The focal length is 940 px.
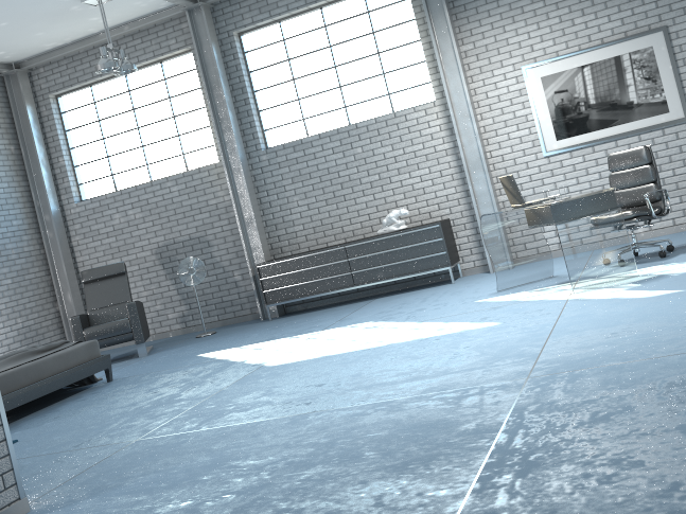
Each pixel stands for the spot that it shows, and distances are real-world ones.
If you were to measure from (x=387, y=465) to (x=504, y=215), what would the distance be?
5.16 metres

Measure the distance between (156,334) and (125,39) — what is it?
12.6ft

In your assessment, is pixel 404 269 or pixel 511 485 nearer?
pixel 511 485

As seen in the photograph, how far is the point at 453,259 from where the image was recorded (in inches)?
412

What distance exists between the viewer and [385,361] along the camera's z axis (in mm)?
6358

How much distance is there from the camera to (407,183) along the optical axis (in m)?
10.9

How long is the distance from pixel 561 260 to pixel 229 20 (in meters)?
4.84

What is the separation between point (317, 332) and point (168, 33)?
4.85 meters

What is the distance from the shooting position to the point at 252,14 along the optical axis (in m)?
11.2

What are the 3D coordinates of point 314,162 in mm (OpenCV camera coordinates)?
(-343, -1128, 11204)

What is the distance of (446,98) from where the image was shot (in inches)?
407

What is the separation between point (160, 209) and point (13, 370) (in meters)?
4.56

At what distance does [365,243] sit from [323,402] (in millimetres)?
5199

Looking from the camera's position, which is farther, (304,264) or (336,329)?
(304,264)

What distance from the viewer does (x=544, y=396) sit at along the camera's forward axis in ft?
14.5

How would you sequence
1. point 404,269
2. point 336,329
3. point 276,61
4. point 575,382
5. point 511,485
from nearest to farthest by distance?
1. point 511,485
2. point 575,382
3. point 336,329
4. point 404,269
5. point 276,61

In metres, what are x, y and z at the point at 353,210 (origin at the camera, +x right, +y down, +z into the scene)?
(0.12, -0.55, 11.13)

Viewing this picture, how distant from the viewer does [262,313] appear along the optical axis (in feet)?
37.2

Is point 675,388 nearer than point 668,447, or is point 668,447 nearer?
point 668,447

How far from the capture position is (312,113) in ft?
37.2

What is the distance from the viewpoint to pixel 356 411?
5.02 m

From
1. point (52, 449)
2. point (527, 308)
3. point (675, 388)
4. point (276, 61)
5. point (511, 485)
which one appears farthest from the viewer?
point (276, 61)

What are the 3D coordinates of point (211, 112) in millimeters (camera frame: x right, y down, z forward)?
(-1585, -1740, 11200)
